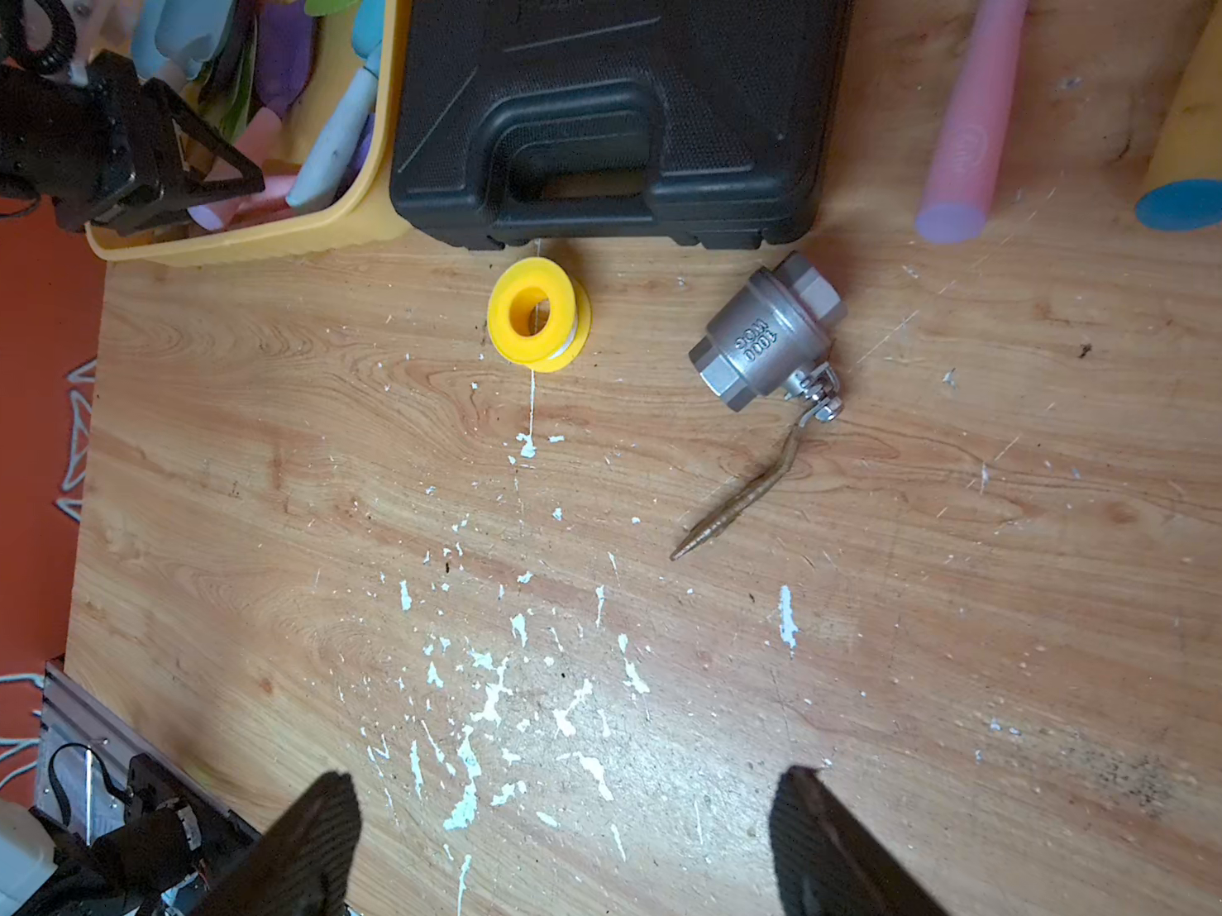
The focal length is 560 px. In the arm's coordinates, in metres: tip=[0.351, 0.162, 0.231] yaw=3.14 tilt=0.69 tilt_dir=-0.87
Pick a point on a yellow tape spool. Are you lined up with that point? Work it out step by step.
Yellow tape spool: at (536, 283)
Where the gripper would land if lowered straight down: (765, 608)
Offset right in the image ~ -0.122 m
Offset up in the image ~ 0.169 m
Image right, in the arm's axes = (cos(yaw), sin(yaw)) = (cos(3.14), sin(3.14)) = (-1.000, 0.002)
Image up, in the arm's axes = (-sin(yaw), cos(yaw)) = (-0.002, -1.000)
Move = offset right * image right + offset up * image up = -0.122 * (-1.000, 0.002) + 0.169 * (-0.002, -1.000) = (0.122, -0.169) m
Goal = tip + move = (0.351, 0.162) + (0.122, -0.169) = (0.473, -0.007) m
Distance to move = sqrt(0.122**2 + (-0.169)**2) = 0.208 m
Lined up (within 0.02 m)? 0.208 >= 0.02, so no
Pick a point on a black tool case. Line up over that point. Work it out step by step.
Black tool case: at (596, 118)
Where the gripper would land if lowered straight down: (765, 608)
Offset right in the image ~ -0.067 m
Offset up in the image ~ 0.224 m
Image right, in the arm's axes = (cos(yaw), sin(yaw)) = (cos(3.14), sin(3.14)) = (-1.000, 0.002)
Image up, in the arm's axes = (-sin(yaw), cos(yaw)) = (-0.002, -1.000)
Move = offset right * image right + offset up * image up = -0.067 * (-1.000, 0.002) + 0.224 * (-0.002, -1.000) = (0.067, -0.224) m
Goal = tip + move = (0.351, 0.162) + (0.067, -0.224) = (0.418, -0.062) m
Distance to move = sqrt(0.067**2 + (-0.224)**2) = 0.234 m
Lined up to begin with (within 0.02 m)? 0.234 >= 0.02, so no
